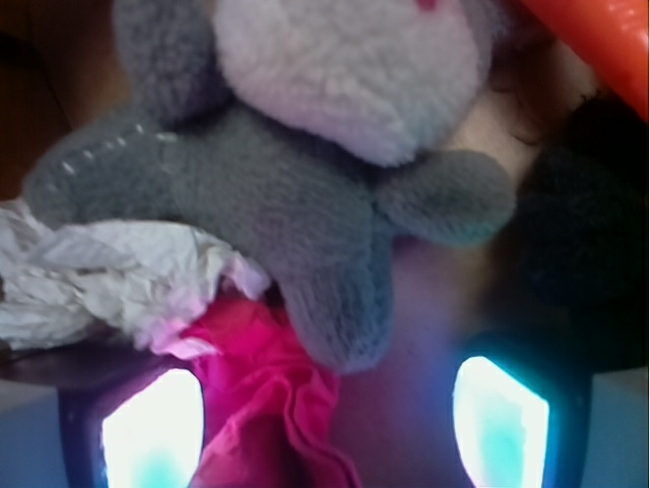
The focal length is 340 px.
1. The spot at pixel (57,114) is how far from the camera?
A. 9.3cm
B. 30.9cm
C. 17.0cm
A.
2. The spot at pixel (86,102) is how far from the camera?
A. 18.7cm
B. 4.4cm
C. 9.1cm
C.
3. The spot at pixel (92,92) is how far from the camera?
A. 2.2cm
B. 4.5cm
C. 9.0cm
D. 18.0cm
C.
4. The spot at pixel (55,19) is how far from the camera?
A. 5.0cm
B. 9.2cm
B.
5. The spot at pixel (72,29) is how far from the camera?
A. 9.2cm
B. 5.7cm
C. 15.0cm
A.
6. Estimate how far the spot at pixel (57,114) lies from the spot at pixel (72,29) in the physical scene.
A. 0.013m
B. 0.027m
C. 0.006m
B.
